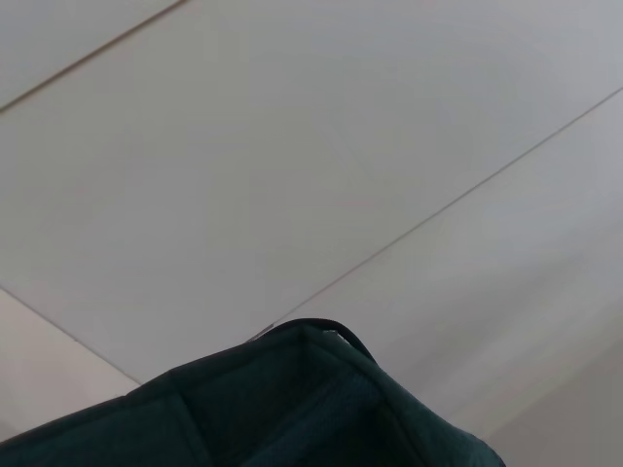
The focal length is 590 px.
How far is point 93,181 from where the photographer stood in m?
0.418

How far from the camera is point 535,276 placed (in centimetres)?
95.8

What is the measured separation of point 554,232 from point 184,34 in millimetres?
674

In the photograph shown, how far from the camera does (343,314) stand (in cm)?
72.3

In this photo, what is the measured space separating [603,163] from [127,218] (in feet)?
2.100

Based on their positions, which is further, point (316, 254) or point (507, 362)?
point (507, 362)

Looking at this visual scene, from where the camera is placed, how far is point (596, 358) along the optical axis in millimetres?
1582

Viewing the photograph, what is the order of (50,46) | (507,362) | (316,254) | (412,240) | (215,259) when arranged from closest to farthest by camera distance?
(50,46)
(215,259)
(316,254)
(412,240)
(507,362)

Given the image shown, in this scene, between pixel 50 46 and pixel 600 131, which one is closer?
pixel 50 46

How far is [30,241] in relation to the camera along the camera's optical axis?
0.428 metres

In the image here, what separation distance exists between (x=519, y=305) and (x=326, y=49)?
717 mm

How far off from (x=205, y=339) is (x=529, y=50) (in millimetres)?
421

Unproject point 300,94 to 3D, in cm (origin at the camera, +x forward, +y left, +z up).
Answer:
(45.4, 0.4, 10.8)

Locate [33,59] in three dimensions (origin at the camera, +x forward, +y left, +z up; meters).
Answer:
(0.343, 0.155, 0.101)

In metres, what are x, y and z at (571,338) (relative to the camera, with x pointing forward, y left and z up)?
(1.313, -0.584, -0.224)

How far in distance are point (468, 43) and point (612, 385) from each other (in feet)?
4.475

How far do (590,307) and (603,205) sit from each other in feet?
1.320

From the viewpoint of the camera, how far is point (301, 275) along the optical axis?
0.622 metres

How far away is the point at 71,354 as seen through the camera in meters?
0.501

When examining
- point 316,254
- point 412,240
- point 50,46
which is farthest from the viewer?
point 412,240

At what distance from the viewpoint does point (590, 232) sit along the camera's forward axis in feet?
3.089

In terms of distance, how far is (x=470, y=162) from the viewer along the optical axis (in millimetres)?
634

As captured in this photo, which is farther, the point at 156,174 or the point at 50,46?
the point at 156,174
